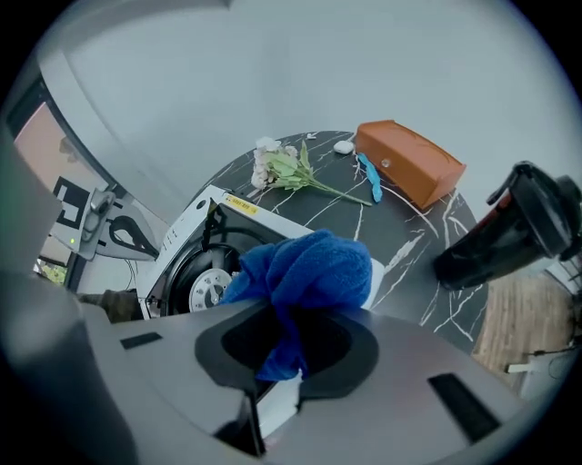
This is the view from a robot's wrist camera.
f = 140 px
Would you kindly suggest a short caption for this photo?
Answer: Gripper with a cloth over a marble-patterned table
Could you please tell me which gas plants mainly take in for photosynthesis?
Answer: Carbon dioxide
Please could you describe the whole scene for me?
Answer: A gripper holds a bunched blue cloth above a dark round table with white marble-like veins. On the table are a portable stove, a sprig of pale flowers, an orange-brown box, a small blue object and a dark bottle-like container. A pale wall or floor surface fills the background.
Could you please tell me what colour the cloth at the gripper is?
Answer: Bright blue
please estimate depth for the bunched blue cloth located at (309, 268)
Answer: Approx. 84 mm.
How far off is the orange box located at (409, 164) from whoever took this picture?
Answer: Approx. 201 mm.
